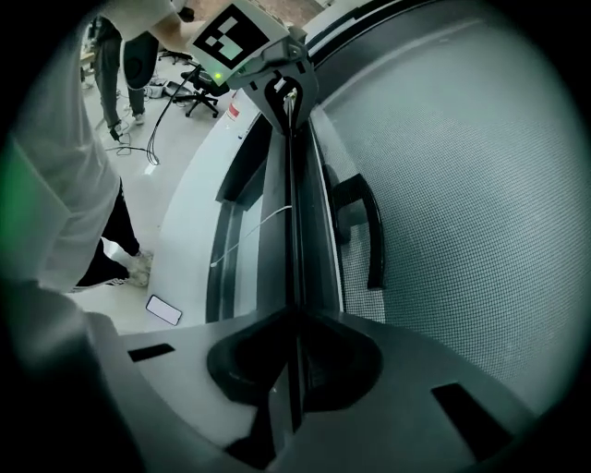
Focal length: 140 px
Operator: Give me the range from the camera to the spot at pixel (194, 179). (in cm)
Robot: 70.1
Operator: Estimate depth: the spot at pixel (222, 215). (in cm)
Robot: 72.5
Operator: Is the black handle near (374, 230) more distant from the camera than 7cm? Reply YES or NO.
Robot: YES.
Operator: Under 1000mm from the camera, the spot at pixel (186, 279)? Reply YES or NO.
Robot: YES.
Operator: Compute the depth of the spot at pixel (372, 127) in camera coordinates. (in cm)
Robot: 17.9
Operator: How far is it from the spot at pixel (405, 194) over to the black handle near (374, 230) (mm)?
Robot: 63
